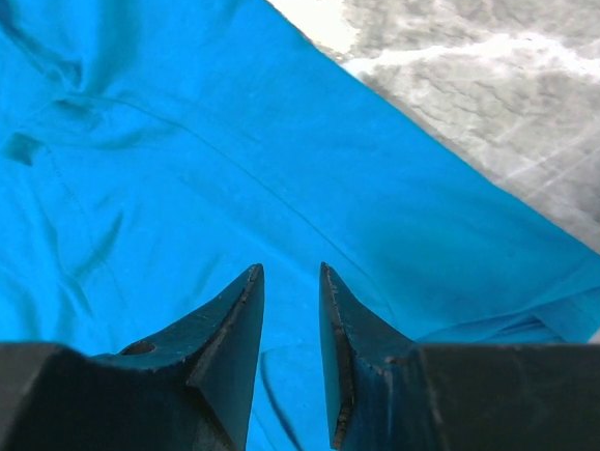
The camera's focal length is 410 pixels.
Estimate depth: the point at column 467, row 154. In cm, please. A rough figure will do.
roughly 18 centimeters
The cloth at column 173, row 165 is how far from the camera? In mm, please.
roughly 216 millimeters
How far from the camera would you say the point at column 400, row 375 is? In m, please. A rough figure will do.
roughly 0.04 meters
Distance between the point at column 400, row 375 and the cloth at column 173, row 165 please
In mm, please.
roughly 199 millimeters
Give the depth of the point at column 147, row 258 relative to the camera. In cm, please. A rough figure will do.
roughly 24 centimeters
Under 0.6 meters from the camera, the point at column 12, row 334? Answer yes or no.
yes
